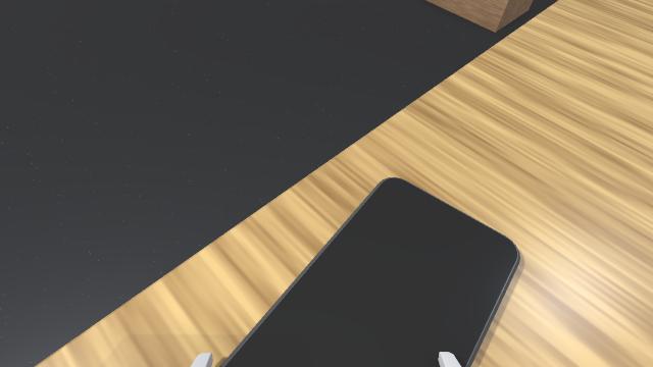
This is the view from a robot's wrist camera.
Operator: What depth would a depth sensor at the camera report for the phone at 389,290? (in m)
Robot: 0.16 m
Operator: I'm trying to figure out if the surface at 510,362 or the surface at 167,18 is closer to the camera. Which?
Robot: The surface at 510,362
Operator: what is distance of the surface at 315,51 to the camera
(in m)
Robot: 1.36 m
